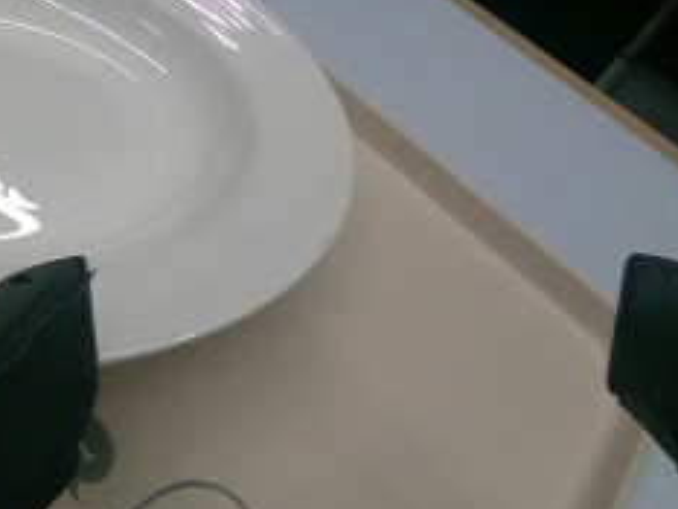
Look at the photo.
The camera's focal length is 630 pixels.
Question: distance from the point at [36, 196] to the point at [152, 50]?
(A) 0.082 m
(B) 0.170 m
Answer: A

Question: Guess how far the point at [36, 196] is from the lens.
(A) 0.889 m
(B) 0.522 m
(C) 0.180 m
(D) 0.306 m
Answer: C

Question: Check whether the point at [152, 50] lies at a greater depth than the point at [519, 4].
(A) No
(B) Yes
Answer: A

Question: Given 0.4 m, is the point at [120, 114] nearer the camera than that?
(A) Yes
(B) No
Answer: A

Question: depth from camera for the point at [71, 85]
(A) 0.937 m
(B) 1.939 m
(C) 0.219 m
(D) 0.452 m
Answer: C

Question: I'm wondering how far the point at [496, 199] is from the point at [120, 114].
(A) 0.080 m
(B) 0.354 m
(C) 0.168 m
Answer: C

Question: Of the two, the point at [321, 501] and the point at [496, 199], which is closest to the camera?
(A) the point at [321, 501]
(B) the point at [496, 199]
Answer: A

